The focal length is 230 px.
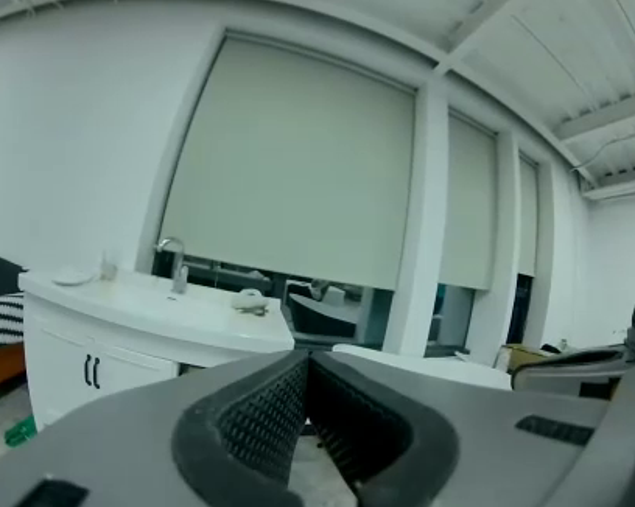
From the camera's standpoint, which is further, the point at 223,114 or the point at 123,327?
the point at 223,114

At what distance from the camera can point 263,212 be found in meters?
1.325

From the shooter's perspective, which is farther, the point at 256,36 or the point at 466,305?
the point at 466,305

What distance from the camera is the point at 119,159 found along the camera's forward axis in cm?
93.5

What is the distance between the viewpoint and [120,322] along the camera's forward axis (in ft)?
1.852

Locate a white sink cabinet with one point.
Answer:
(98,364)

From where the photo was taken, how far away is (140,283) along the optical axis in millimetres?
950

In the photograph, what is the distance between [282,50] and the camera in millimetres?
1317

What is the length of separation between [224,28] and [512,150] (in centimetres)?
261.4

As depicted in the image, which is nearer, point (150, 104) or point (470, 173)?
point (150, 104)

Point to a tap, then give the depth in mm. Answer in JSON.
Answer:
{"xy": [179, 283], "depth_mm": 965}

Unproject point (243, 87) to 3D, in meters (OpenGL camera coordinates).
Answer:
(-0.472, 1.072, -1.260)

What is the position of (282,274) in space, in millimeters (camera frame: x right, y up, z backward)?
(-213, -130, -1416)

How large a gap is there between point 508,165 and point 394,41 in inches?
58.73

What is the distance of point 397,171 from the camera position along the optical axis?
1.561 meters

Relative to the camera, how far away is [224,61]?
1216mm

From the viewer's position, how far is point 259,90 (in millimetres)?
1289

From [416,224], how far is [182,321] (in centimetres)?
141.6

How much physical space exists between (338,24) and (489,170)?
1.796m
